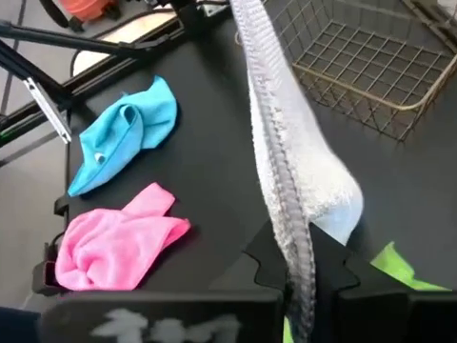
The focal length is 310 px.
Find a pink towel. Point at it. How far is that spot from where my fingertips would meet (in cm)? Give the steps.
Where the fingertips would meet: pixel (284, 226), depth ≈ 10.9 cm
Pink towel: pixel (115, 239), depth ≈ 48.1 cm
Forward = object depth − fingertip depth = 48.1 − 10.9 = 37.2 cm
Right of the fingertips ≈ -22.8 cm
Down from the fingertips ≈ 8.5 cm
Total distance = √(forward² + right² + down²) = √(37.2² + (-22.8)² + 8.5²) = 44.5 cm
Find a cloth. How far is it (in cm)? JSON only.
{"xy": [132, 127], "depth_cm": 55.8}
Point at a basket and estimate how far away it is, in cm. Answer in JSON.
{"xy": [373, 62], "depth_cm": 49.6}
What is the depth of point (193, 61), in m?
0.66
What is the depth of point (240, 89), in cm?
57.6
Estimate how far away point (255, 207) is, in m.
0.47
